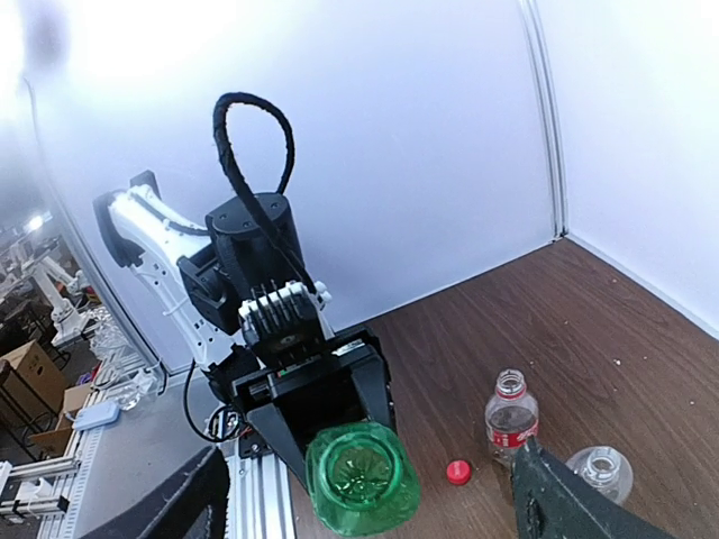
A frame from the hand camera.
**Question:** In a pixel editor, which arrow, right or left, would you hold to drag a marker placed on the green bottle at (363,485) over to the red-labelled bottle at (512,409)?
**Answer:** Right.

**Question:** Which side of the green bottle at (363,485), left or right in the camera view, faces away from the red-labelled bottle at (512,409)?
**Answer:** Left.

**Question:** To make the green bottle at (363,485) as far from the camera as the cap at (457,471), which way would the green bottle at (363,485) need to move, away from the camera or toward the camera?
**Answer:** Away from the camera.

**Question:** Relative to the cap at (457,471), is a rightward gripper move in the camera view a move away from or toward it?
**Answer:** Toward.

